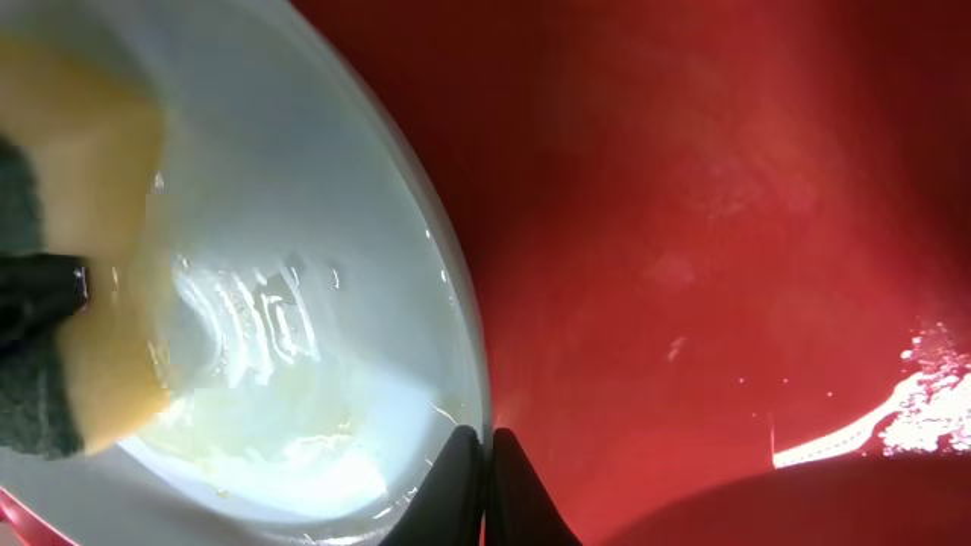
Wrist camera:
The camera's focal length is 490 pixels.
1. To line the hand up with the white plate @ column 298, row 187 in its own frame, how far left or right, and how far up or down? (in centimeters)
left by 3.7 centimeters, up by 4.5 centimeters
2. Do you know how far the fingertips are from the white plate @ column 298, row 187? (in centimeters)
around 6.4 centimeters
